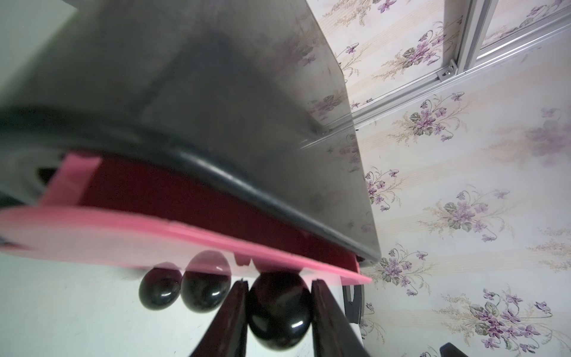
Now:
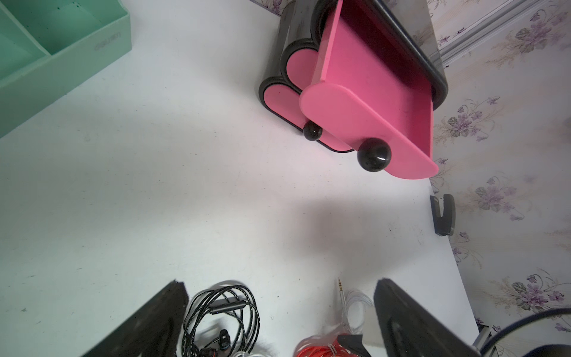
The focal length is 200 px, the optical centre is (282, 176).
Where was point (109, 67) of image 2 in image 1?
out of view
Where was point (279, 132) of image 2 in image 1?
[62, 302]
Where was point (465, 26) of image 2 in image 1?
[372, 97]
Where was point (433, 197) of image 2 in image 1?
hidden
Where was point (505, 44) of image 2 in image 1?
[402, 123]
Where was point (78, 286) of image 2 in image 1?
out of view
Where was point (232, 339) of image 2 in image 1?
out of view
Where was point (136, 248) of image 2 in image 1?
out of view
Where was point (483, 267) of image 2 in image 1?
[386, 342]
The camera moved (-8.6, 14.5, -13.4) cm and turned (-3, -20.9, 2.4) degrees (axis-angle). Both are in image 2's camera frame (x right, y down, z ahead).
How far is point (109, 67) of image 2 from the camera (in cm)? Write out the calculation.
In image 1: out of view, so can't triangulate
Depth ≈ 21.3 cm
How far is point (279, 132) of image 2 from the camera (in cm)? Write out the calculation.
In image 1: (62, 302)
Lens distortion: small, but non-square pixels can throw off triangulation
Depth ≈ 32.3 cm
